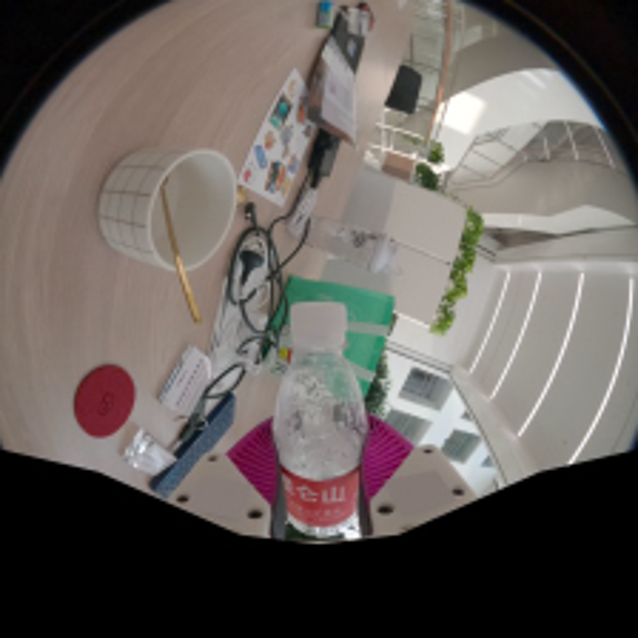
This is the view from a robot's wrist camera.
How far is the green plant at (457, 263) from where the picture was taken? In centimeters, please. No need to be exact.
254
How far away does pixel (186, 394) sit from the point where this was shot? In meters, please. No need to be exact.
0.29
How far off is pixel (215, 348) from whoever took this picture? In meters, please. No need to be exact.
0.35
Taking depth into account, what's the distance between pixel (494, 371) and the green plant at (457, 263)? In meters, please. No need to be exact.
3.75
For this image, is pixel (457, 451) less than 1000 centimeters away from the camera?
Yes
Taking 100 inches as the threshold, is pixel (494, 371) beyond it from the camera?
Yes
